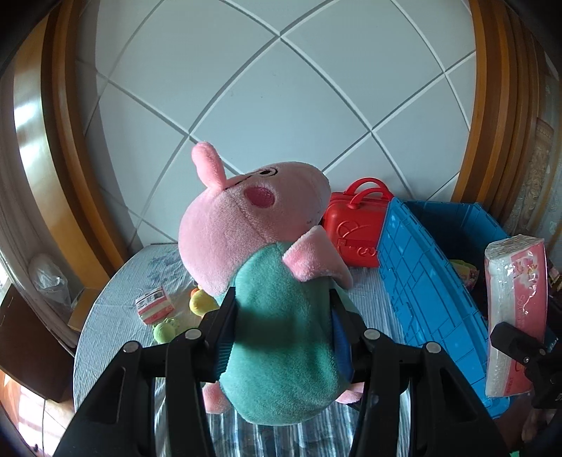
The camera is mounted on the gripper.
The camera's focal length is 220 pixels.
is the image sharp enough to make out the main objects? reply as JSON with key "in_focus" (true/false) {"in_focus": true}
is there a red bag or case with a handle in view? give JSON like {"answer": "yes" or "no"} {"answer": "yes"}
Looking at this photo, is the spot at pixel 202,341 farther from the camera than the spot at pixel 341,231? no
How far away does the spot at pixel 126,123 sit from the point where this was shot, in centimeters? roughly 53.3 cm
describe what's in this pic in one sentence Black robot grippers are in front of a big pink pig plush with a teal body on a bed, with a blue storage bin, a red case and a few smaller items around it.
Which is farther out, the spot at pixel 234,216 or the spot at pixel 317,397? the spot at pixel 234,216
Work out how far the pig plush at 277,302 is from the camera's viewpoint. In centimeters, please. roughly 9.9 cm
